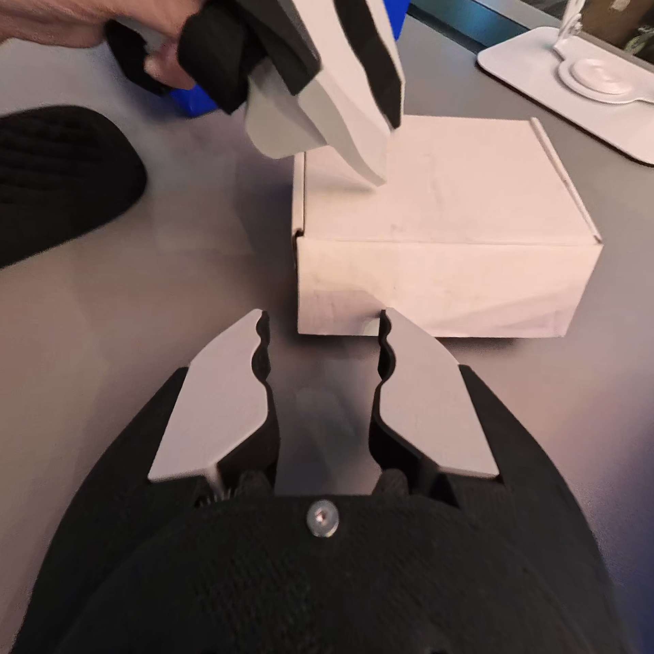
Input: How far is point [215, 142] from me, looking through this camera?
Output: 23.5 centimetres
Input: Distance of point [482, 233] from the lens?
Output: 13.1 centimetres
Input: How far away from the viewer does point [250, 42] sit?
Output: 9.7 centimetres
